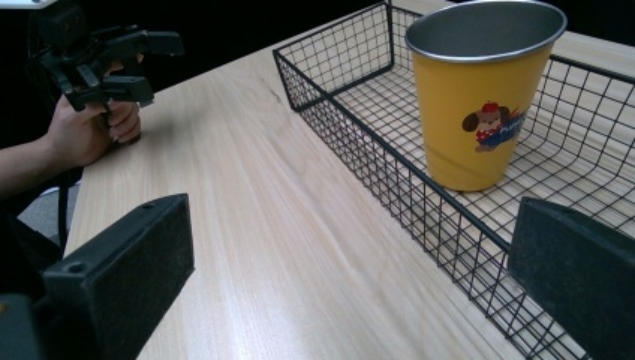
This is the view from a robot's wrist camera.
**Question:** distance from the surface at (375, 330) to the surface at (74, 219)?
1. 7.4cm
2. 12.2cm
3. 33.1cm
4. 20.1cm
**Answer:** 3. 33.1cm

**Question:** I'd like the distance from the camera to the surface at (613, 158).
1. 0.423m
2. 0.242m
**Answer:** 2. 0.242m

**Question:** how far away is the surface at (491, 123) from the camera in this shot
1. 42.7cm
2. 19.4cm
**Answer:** 2. 19.4cm

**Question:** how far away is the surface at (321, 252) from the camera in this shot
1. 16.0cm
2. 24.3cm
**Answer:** 2. 24.3cm

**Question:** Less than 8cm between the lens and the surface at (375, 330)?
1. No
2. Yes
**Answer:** 1. No

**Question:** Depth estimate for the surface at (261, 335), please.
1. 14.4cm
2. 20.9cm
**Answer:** 2. 20.9cm

